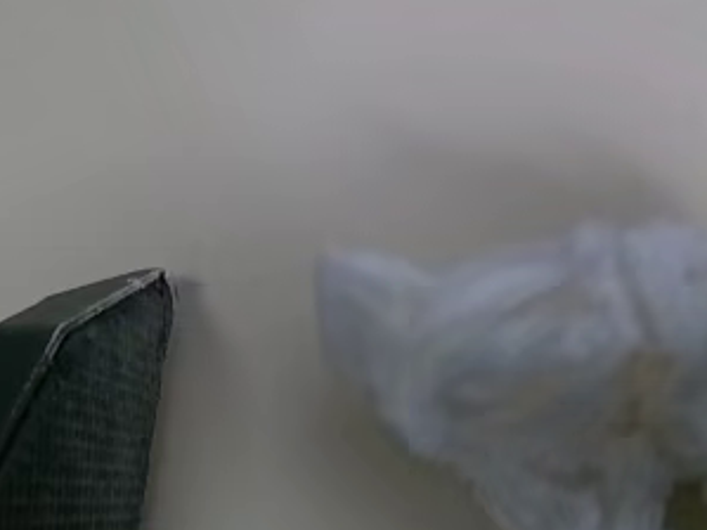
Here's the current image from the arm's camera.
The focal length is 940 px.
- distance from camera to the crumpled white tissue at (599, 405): 0.08m.
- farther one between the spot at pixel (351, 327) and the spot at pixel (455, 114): The spot at pixel (455, 114).
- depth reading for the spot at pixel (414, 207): 0.11m.
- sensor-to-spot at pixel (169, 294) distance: 0.10m.
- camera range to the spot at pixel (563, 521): 0.08m.
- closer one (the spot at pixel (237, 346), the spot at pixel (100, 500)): The spot at pixel (100, 500).
